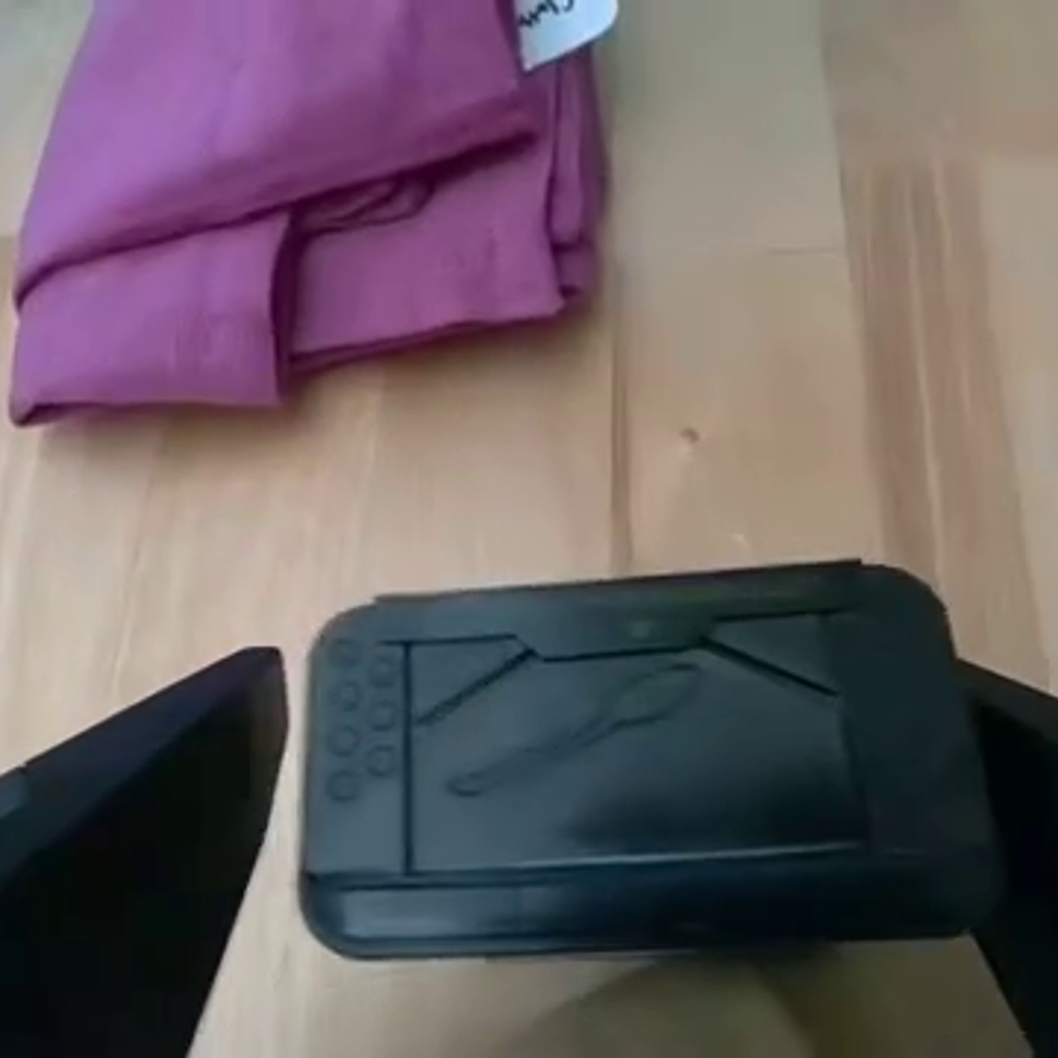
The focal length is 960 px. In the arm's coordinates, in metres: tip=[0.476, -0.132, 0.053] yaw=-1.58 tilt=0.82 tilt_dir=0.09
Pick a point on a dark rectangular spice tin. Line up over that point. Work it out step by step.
Dark rectangular spice tin: pixel (639, 756)
Spot straight below the gripper: (580, 704)
Gap right in the picture ≈ 0.005 m
Gap up in the picture ≈ -0.013 m
Picture right, in the arm's axes = (cos(yaw), sin(yaw)) = (cos(-1.58), sin(-1.58)) = (-0.009, -1.000)
Picture up, in the arm's axes = (-sin(yaw), cos(yaw)) = (1.000, -0.009)
Move = gap right × picture right + gap up × picture up = 0.005 × (-0.009, -1.000) + (-0.013) × (1.000, -0.009) = (-0.013, -0.005) m
Target = tip + move = (0.476, -0.132) + (-0.013, -0.005) = (0.463, -0.137) m
Length of the move = √((-0.013)² + (-0.005)²) = 0.014 m
Already lined up (within 0.02 m)? 0.014 < 0.02, so yes
